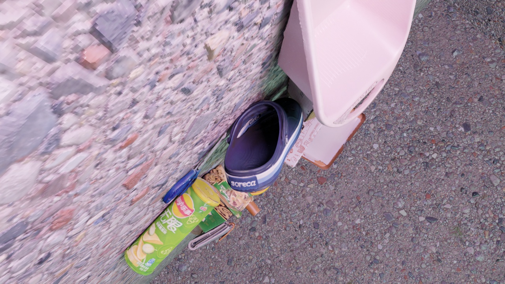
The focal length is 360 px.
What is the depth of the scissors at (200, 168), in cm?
63.8
